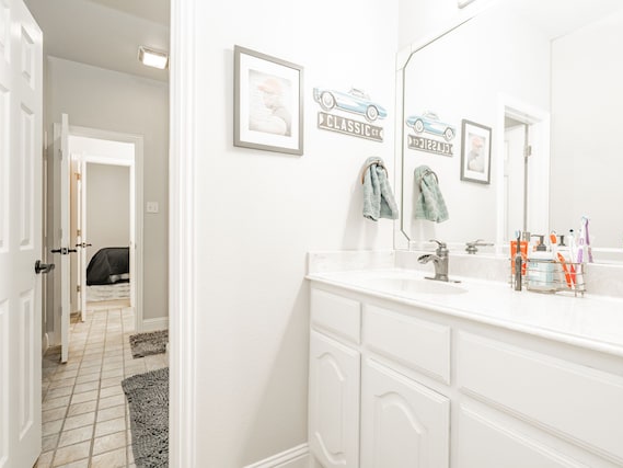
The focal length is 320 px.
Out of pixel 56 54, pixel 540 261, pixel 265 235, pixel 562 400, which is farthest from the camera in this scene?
pixel 56 54

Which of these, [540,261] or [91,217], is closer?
[540,261]

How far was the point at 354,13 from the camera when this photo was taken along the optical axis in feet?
5.31

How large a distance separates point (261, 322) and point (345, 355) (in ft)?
1.27

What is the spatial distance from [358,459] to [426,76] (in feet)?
5.78

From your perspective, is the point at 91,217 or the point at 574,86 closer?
the point at 574,86

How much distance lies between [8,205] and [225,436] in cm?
124

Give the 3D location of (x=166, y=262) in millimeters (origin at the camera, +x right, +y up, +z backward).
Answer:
(-1613, -319, -3559)

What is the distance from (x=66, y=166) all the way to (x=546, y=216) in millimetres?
3320

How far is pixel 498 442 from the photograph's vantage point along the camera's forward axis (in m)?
0.73

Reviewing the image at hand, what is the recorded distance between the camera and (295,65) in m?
1.41

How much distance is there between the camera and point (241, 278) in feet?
4.33

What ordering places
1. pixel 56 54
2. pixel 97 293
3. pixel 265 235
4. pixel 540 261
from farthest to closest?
pixel 97 293, pixel 56 54, pixel 265 235, pixel 540 261

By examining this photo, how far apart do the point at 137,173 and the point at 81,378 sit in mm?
2004

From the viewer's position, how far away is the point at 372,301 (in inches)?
43.5

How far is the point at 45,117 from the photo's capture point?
112 inches

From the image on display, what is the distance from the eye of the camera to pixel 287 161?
1422 millimetres

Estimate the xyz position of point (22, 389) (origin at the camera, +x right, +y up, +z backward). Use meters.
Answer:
(-1.23, -0.66, -1.35)

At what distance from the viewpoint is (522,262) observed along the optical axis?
1.15 meters

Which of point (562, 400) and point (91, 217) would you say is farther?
point (91, 217)

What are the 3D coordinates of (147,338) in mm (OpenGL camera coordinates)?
(-1637, -1038, -3178)

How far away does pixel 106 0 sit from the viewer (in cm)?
219

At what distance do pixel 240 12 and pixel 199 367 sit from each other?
4.65ft
